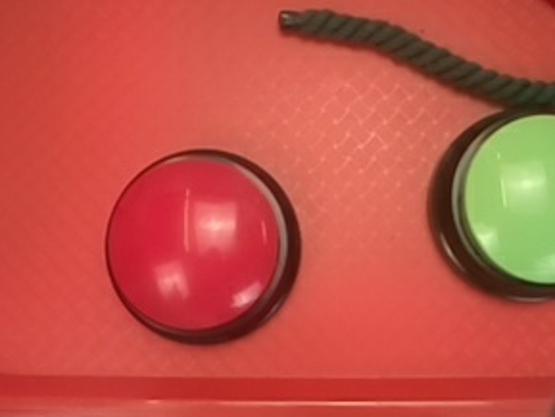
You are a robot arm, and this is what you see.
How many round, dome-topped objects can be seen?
There are two round, dome-topped objects in view.
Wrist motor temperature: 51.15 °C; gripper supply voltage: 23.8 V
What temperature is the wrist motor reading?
The wrist motor is reading 51.15 °C.
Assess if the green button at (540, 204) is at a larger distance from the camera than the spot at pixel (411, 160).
no
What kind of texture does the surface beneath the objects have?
It has a faint raised crisscross, woven-looking texture.
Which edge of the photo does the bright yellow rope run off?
The right edge, but the rope is dark greenish-grey, not yellow.
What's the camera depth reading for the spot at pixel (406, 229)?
29.6 centimetres
